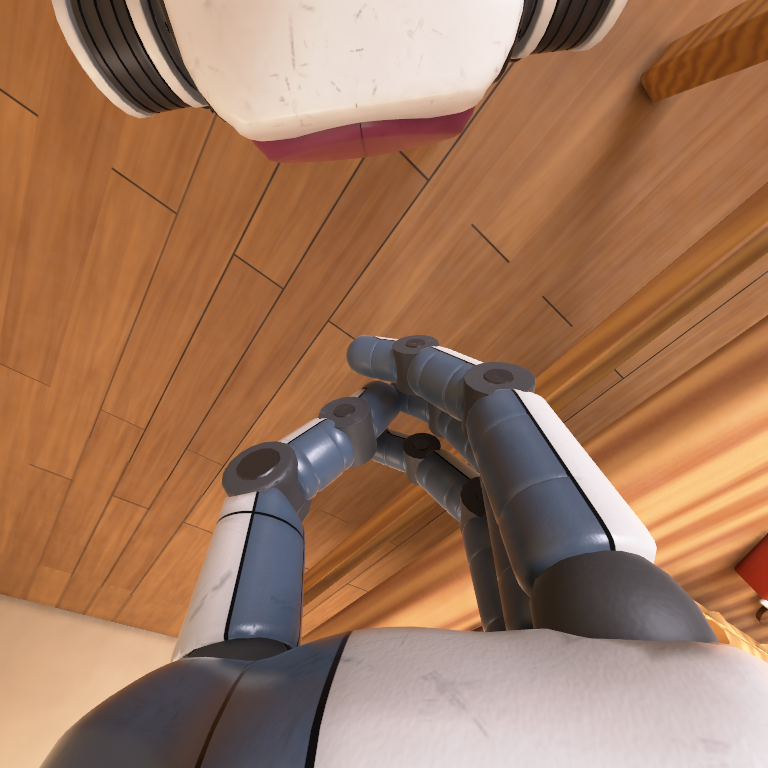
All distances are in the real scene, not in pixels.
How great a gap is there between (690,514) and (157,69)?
605 mm

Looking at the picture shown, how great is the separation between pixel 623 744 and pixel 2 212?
1.288 metres

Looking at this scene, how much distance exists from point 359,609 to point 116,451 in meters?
1.236

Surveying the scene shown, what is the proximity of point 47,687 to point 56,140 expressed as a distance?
2.476 metres

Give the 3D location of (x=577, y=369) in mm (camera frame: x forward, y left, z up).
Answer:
(466, -299, 22)

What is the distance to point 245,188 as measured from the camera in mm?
732

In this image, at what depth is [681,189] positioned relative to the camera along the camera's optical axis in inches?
29.54

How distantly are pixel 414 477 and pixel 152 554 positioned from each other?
196.1cm

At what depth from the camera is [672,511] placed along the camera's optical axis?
0.824 feet

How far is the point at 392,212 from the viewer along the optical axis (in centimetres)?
76.4

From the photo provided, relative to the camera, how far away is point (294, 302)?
874mm

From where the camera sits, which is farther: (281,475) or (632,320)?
(632,320)

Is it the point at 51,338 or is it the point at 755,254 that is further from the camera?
the point at 51,338

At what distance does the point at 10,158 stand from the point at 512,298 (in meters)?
1.278

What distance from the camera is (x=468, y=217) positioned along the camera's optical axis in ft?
2.534

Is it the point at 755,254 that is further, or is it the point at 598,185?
the point at 598,185

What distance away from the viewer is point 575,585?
0.120ft

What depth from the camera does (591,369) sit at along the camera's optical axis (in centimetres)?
45.6

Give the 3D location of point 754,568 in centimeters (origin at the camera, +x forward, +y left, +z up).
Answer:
(27.8, -34.1, -17.0)

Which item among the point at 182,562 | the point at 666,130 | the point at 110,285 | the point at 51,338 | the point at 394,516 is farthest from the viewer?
the point at 182,562

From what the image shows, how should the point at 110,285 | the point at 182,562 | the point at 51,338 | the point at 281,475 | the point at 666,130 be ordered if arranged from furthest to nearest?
the point at 182,562, the point at 51,338, the point at 110,285, the point at 666,130, the point at 281,475

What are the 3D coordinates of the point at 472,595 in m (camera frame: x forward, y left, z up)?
(0.316, -0.093, -0.221)

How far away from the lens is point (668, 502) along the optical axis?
0.804 ft
